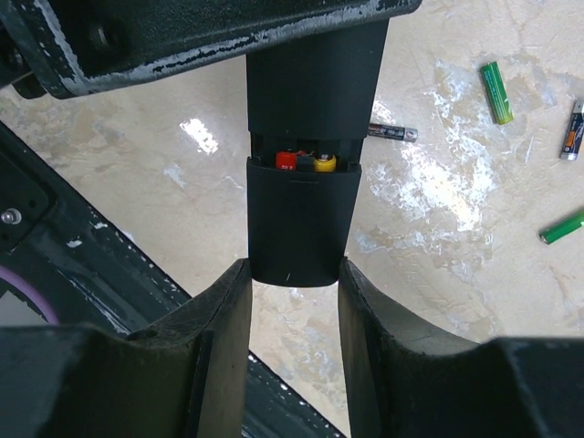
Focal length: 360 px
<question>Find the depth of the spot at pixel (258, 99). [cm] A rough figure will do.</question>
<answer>About 11 cm from the camera.</answer>
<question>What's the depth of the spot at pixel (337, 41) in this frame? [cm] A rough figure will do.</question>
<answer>I'd say 9 cm.</answer>
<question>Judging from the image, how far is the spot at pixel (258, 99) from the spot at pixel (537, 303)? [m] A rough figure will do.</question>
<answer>~0.30 m</answer>
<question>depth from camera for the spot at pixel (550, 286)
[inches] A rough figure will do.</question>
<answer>Depth: 11 in.</answer>
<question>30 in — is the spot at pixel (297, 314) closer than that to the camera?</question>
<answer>yes</answer>
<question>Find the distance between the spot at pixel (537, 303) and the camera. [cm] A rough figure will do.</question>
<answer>About 29 cm from the camera.</answer>
